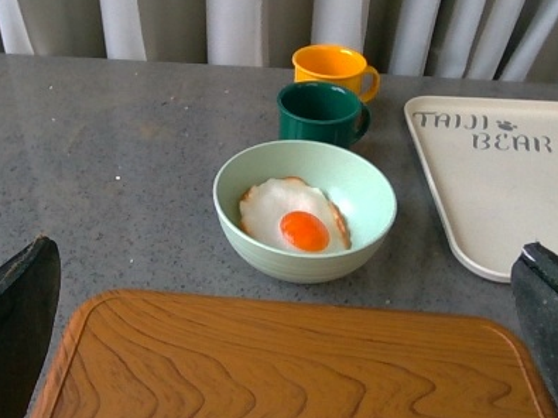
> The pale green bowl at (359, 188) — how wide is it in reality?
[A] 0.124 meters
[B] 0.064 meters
[A] 0.124 meters
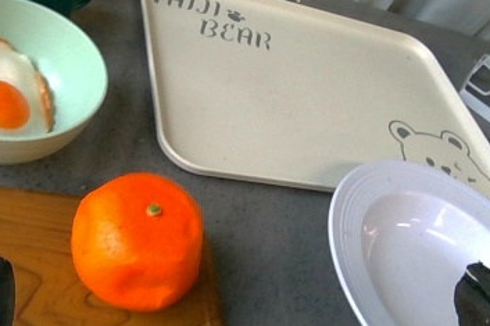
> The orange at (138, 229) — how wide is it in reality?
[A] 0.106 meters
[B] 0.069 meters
[B] 0.069 meters
